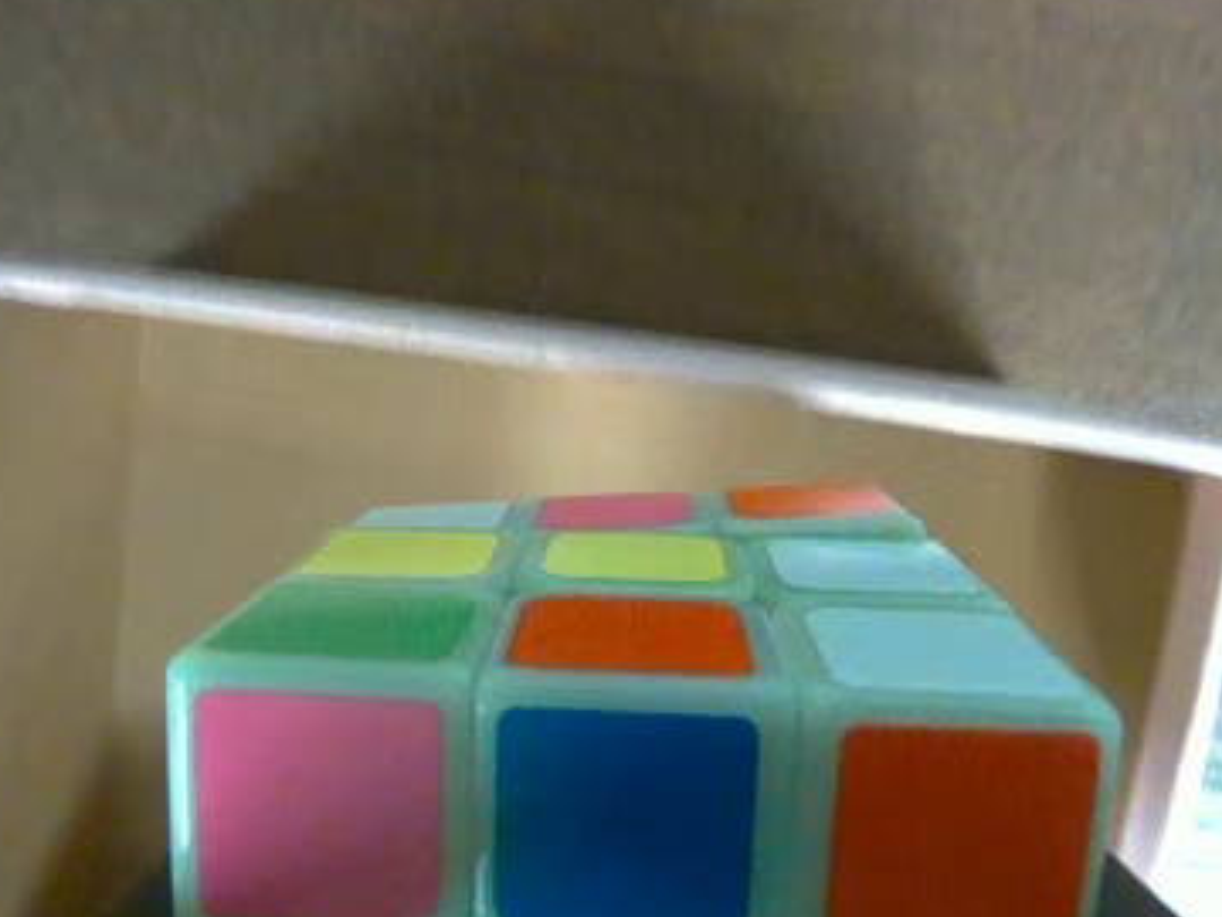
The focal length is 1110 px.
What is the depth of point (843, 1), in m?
0.219
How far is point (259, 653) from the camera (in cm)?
6.7
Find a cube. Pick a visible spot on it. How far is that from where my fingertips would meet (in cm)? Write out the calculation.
Where the fingertips would meet: pixel (588, 852), depth ≈ 9.5 cm
Cube: pixel (636, 687), depth ≈ 6.5 cm
Ahead = object depth − fingertip depth = 6.5 − 9.5 = -3.0 cm
Right of the fingertips ≈ 0.3 cm
Down from the fingertips ≈ -2.1 cm
Total distance = √(ahead² + right² + down²) = √((-3.0)² + 0.3² + (-2.1)²) = 3.7 cm
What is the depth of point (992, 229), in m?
0.221
